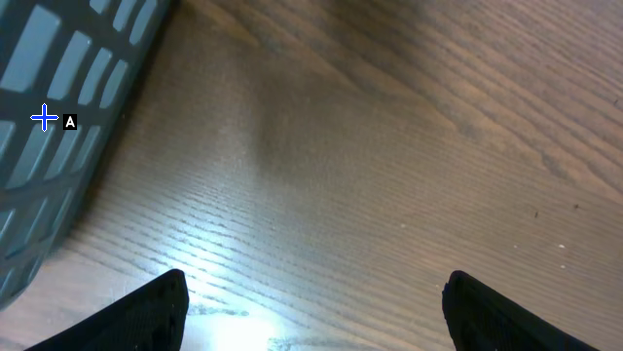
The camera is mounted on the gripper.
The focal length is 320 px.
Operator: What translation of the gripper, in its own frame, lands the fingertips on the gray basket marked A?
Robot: The displacement from the fingertips to the gray basket marked A in the end-effector frame is 9.9 centimeters left, 4.1 centimeters up and 4.2 centimeters forward.
